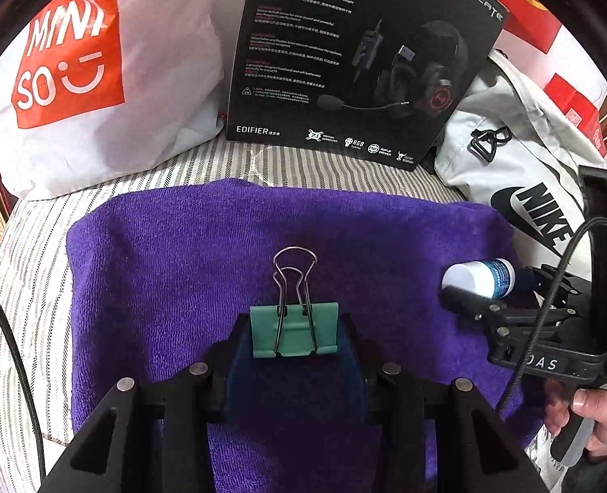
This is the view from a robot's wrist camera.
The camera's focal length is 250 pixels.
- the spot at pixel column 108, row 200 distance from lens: 10.6 centimeters
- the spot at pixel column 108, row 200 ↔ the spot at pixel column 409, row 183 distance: 27.1 centimeters
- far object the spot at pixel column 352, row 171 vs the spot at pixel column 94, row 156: the spot at pixel column 352, row 171
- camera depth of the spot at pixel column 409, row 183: 25.2 centimeters
